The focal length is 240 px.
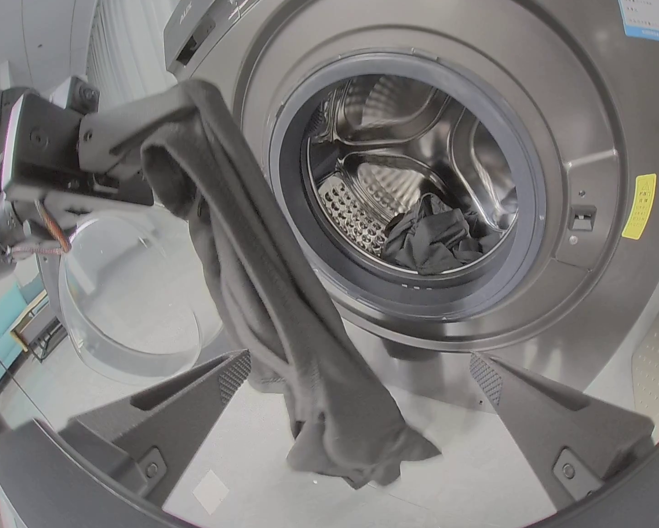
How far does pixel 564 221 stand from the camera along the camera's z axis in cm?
13.4

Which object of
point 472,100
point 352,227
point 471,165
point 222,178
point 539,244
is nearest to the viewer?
point 222,178

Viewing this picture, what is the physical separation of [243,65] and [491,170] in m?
0.450

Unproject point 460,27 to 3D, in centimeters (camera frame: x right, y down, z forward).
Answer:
(8.5, -15.9, 9.6)

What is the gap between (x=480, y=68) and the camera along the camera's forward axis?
0.357 feet

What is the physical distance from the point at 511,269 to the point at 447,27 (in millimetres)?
216

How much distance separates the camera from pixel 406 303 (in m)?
0.324

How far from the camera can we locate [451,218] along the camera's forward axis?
35.5cm

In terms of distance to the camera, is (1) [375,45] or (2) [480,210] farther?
(2) [480,210]

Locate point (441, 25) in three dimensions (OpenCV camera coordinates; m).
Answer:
(0.074, -0.165, 0.102)

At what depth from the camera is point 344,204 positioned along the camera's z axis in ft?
1.901

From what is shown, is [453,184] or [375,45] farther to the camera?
[453,184]

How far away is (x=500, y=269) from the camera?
20.0 centimetres

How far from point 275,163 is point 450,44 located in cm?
23.3

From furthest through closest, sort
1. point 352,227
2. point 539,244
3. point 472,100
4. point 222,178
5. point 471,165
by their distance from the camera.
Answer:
point 352,227, point 471,165, point 539,244, point 472,100, point 222,178

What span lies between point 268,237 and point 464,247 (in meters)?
0.333

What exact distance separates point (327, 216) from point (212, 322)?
276 millimetres

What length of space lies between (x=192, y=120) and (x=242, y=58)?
0.199m

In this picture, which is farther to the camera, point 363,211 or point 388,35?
point 363,211

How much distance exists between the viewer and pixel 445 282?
31.8cm

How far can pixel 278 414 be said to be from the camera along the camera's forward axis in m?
0.584

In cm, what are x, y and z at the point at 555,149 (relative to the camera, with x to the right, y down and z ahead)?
(16.2, -7.9, 11.1)

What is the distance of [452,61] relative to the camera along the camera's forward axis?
4.56 inches
